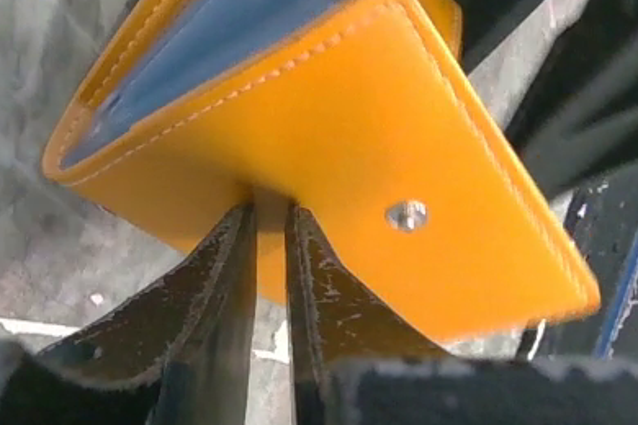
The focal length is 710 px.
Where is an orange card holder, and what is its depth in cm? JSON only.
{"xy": [337, 123], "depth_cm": 12.9}
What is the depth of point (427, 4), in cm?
16.3
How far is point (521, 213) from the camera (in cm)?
14.3
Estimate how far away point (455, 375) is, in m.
0.033
